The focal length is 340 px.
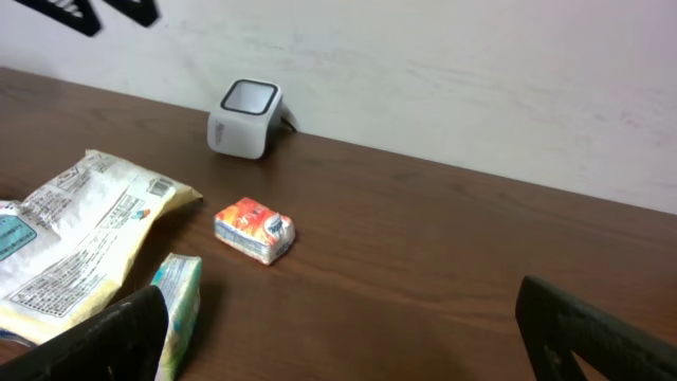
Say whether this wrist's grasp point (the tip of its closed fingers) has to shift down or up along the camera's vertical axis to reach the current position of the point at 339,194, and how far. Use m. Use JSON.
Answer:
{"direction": "up", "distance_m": 0.028}

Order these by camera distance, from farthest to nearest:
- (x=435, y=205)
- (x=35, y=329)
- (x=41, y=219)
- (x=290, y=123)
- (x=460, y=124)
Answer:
(x=290, y=123) > (x=460, y=124) > (x=435, y=205) > (x=41, y=219) > (x=35, y=329)

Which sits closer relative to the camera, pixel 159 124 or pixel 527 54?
pixel 527 54

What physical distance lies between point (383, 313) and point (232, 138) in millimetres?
332

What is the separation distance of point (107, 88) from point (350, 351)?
0.705 m

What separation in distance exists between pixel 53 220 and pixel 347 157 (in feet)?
1.297

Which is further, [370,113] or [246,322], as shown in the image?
[370,113]

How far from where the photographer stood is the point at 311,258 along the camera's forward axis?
0.356 m

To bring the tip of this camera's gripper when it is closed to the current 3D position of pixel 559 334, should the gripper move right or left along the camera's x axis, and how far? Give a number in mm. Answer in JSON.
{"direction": "right", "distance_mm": 52}

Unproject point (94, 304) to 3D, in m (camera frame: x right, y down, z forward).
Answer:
(-0.175, 0.084, 0.247)

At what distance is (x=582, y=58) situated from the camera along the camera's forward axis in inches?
19.44

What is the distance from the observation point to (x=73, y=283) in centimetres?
25.4

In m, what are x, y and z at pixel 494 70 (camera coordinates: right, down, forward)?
(0.245, -0.183, 0.525)

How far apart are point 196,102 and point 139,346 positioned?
25.48 inches

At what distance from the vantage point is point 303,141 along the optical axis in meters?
0.604

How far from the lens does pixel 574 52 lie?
49.2cm

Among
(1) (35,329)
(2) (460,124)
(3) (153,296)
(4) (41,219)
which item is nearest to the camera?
(3) (153,296)

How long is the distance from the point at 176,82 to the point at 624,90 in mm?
743

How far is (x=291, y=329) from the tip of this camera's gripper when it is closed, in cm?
20.6

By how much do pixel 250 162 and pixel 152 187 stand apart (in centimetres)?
18.3

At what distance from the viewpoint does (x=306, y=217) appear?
0.415m

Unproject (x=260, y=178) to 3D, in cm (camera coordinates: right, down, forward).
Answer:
(-10.3, -1.5, 47.7)

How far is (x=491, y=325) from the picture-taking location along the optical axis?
315 millimetres

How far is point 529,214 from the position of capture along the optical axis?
0.503 m

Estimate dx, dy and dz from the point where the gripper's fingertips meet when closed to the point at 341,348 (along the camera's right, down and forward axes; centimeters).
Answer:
(0.5, 9.2, 17.8)

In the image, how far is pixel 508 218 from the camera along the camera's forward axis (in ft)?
1.582

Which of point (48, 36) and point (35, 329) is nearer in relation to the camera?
point (35, 329)
